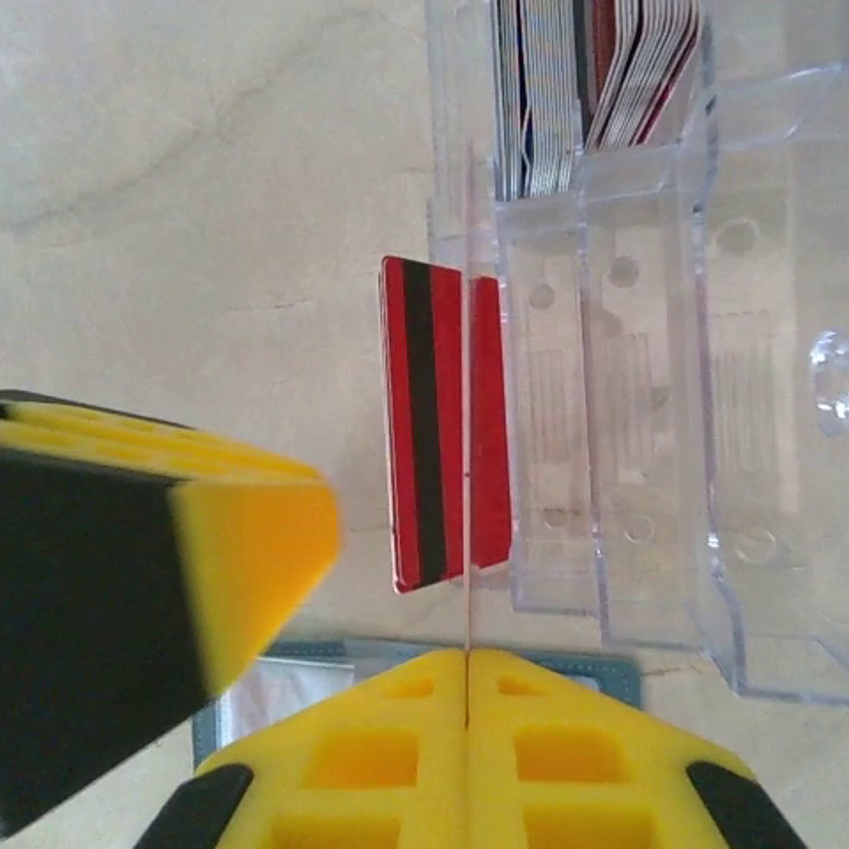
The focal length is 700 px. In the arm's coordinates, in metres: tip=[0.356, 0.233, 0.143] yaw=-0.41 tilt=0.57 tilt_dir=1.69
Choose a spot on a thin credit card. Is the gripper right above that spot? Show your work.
Thin credit card: pixel (469, 441)
Where the gripper would land: (592, 547)
Gap right in the image ≈ -0.027 m
Gap up in the image ≈ 0.033 m
Image right, in the arm's axes = (cos(yaw), sin(yaw)) = (cos(-0.41), sin(-0.41)) = (0.917, -0.399)
Image up, in the arm's axes = (-sin(yaw), cos(yaw)) = (0.399, 0.917)
Move = gap right × image right + gap up × image up = -0.027 × (0.917, -0.399) + 0.033 × (0.399, 0.917) = (-0.012, 0.041) m
Goal = tip + move = (0.356, 0.233) + (-0.012, 0.041) = (0.344, 0.274) m
Length of the move = √((-0.012)² + 0.041²) = 0.043 m
Lined up (within 0.02 m)? 0.043 ≥ 0.02, so no
